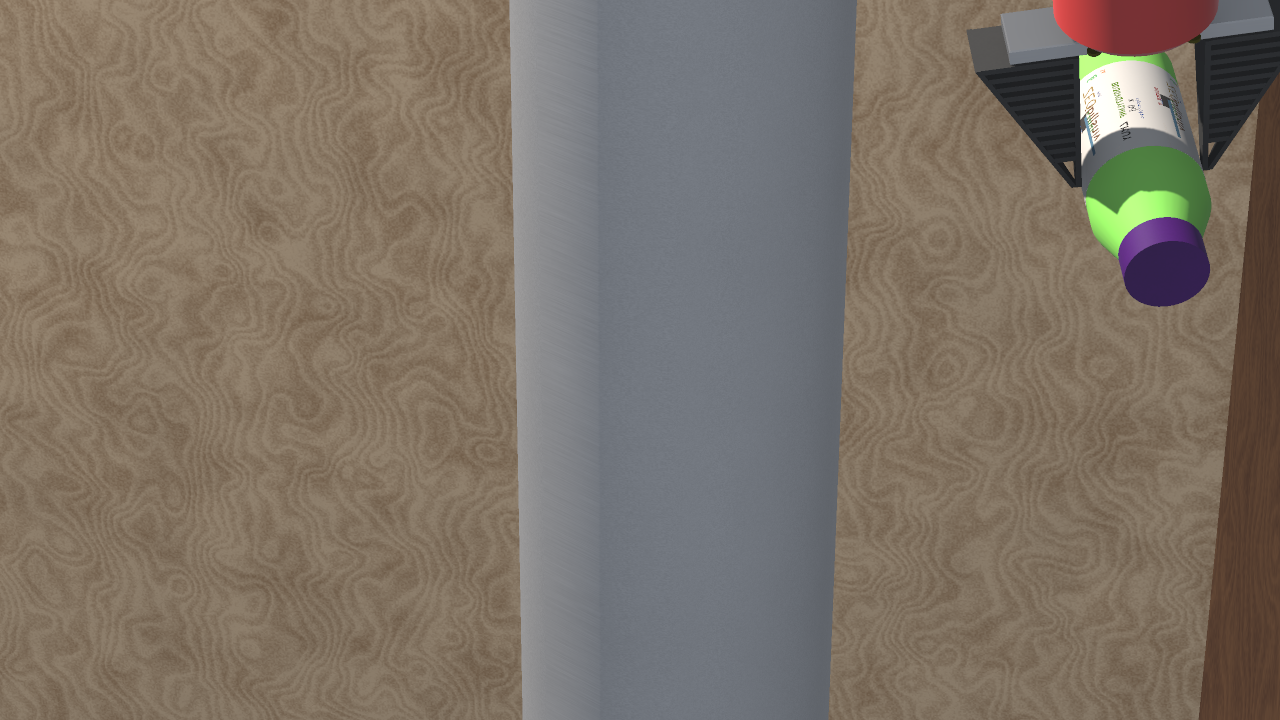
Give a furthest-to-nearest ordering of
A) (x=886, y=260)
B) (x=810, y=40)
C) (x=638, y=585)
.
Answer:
(x=886, y=260) → (x=638, y=585) → (x=810, y=40)

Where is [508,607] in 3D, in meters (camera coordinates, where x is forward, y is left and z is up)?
(1.408, 0.060, -0.112)

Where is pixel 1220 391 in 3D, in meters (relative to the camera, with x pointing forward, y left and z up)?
(1.277, -0.239, -0.013)

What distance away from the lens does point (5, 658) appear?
148.3cm

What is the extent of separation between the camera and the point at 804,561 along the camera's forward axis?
0.699 m

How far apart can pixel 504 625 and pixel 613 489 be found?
74.2 cm

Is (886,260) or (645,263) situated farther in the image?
(886,260)

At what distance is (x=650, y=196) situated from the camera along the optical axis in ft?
2.109

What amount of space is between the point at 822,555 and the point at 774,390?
55 millimetres

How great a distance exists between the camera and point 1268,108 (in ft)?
12.618

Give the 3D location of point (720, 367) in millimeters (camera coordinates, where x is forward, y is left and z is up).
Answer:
(663, -17, -2)

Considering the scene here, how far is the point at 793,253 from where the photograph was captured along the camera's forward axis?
65.8cm

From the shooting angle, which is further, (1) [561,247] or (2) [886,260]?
(2) [886,260]

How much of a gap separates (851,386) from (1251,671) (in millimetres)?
1660

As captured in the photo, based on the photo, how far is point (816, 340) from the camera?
0.674 meters

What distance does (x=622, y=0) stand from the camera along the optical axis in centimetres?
62.4

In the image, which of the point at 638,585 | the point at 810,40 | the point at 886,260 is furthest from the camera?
the point at 886,260

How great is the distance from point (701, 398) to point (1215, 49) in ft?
1.512

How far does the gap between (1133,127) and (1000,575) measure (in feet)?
0.973

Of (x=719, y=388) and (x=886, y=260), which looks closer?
(x=719, y=388)

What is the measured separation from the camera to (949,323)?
1286 millimetres

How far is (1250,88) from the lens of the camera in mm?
1087

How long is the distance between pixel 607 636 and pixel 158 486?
743 millimetres
